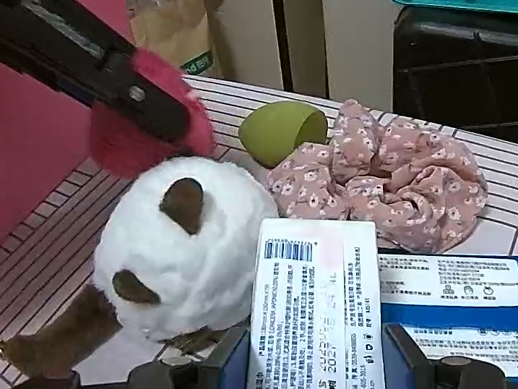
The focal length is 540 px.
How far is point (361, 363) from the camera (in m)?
0.140
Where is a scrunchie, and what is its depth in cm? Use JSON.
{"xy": [396, 181], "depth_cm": 25.9}
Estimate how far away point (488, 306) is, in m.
0.216
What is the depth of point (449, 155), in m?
0.252
